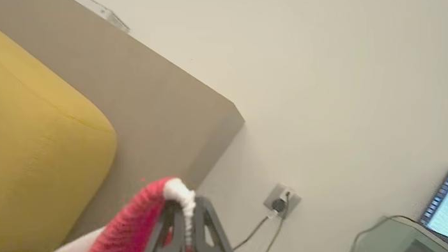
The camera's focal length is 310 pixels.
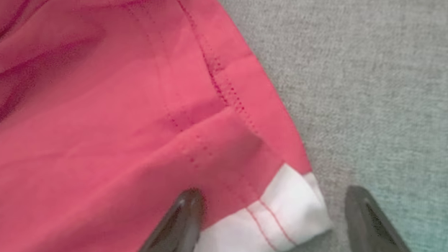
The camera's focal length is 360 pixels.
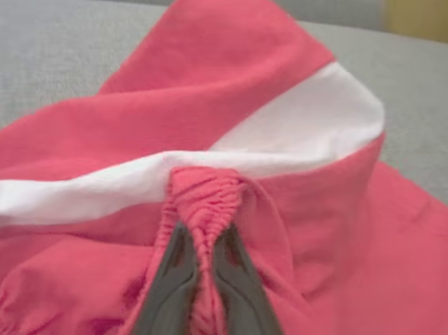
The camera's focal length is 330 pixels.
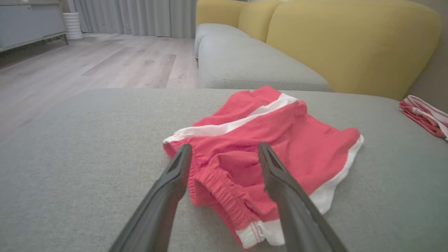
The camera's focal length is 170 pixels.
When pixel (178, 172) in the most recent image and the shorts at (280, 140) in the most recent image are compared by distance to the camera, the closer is pixel (178, 172) in the most recent image.
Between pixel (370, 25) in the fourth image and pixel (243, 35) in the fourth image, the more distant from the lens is pixel (243, 35) in the fourth image.
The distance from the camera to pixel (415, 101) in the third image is 273 millimeters.
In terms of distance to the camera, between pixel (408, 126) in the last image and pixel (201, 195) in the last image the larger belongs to pixel (408, 126) in the last image.
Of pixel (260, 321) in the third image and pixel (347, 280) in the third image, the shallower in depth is pixel (260, 321) in the third image.
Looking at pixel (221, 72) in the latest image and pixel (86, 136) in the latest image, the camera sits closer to pixel (86, 136) in the latest image.
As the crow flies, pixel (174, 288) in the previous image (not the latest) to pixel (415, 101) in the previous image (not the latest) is 274 millimeters.
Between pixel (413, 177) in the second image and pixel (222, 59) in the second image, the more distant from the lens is pixel (222, 59) in the second image.
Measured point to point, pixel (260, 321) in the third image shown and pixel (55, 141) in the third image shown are 103 millimeters apart.
